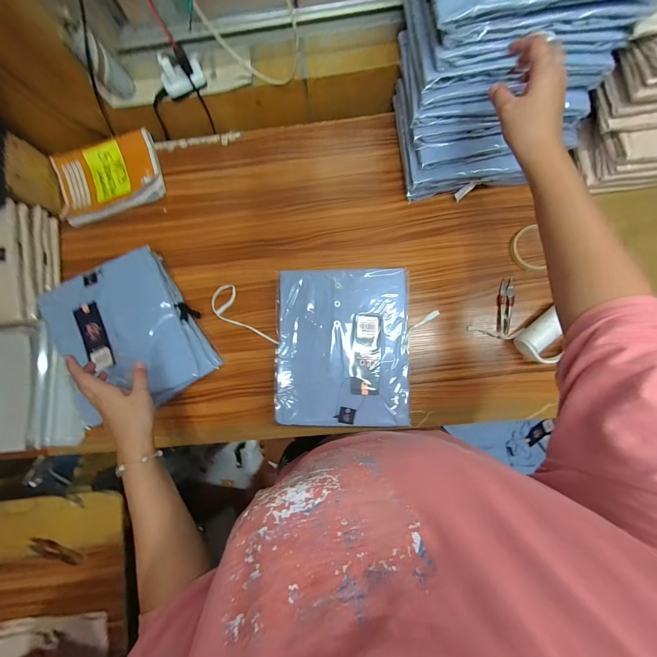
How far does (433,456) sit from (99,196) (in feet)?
2.477

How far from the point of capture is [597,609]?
142 millimetres

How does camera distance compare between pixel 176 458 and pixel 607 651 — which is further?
pixel 176 458

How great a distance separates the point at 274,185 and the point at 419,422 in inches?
21.68

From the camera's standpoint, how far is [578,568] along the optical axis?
15.8cm

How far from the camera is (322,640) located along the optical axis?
16.6 cm

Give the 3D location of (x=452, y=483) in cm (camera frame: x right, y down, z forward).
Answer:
(9.8, 12.3, 22.8)

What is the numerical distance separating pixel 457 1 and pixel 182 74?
44.3 cm

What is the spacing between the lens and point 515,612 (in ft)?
0.495

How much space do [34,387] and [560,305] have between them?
2.731 ft

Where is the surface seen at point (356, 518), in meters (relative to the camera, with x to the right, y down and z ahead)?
(0.023, 0.153, 0.232)

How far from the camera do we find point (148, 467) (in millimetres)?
359

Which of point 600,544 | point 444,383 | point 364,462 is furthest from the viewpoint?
point 444,383

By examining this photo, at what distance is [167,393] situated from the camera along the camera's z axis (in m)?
0.504

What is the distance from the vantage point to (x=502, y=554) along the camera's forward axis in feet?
0.576

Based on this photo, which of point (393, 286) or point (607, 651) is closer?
point (607, 651)

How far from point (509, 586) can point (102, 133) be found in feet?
2.916

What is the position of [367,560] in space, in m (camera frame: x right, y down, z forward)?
(0.028, 0.166, 0.206)

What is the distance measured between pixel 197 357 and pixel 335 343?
24.7 centimetres

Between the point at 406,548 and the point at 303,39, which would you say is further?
the point at 303,39

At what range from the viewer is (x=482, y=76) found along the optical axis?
0.401 meters

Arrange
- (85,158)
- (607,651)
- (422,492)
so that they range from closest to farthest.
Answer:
(607,651) → (422,492) → (85,158)

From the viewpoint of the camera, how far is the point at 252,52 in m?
0.518
